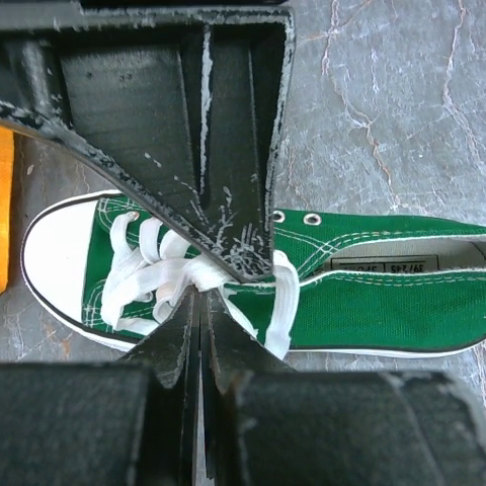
**Question:** Gripper pointing at the green canvas sneaker @ <381, 286> with under 4.1 cm of offset from its axis?
A) No B) Yes
**Answer:** A

